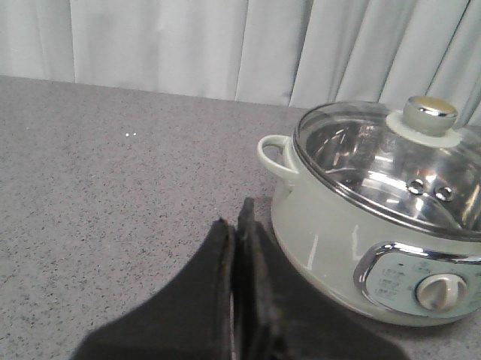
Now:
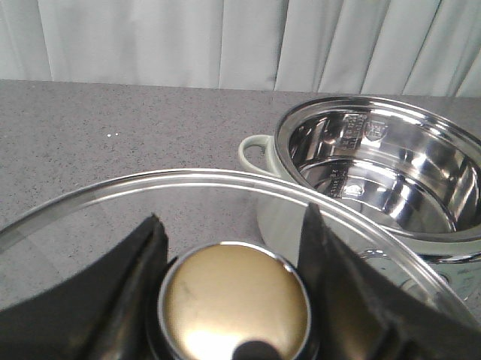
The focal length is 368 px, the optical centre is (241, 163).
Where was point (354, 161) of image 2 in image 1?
[368, 172]
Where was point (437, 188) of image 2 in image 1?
[449, 202]
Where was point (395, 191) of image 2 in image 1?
[409, 203]
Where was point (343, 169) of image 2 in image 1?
[357, 179]
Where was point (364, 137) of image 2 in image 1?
[379, 149]
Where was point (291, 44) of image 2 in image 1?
[309, 62]
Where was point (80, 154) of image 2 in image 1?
[98, 149]
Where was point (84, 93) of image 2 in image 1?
[105, 95]
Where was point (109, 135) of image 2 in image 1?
[127, 134]
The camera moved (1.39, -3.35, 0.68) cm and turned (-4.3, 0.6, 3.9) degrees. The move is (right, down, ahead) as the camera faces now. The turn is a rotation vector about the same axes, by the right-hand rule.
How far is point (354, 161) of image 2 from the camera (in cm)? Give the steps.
Match in image 1: (368, 172)
Lens distortion: small
Without the rotation = (368, 172) rotated by (4.3, -0.6, -3.9) degrees = (363, 136)
Disparity in y = 136 - 161 = -25 px
Pixels from centre = 136 - 163 = -27 px
Depth = (focal length * move down - pixels from centre * move ahead) / disparity = (368 * (-3.35) - (-27) * 0.68) / (-25) = (-1232.8 - (-18.36)) / (-25) = -1214.44 / (-25) = 48.6 cm
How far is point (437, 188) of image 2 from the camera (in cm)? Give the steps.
Match in image 1: (449, 202)
Lens distortion: small
Without the rotation = (449, 202) rotated by (4.3, -0.6, -3.9) degrees = (444, 160)
Disparity in y = 160 - 188 = -28 px
Pixels from centre = 160 - 163 = -3 px
Depth = (focal length * move down - pixels from centre * move ahead) / disparity = (368 * (-3.35) - (-3) * 0.68) / (-28) = (-1232.8 - (-2.04)) / (-28) = -1230.76 / (-28) = 44.0 cm
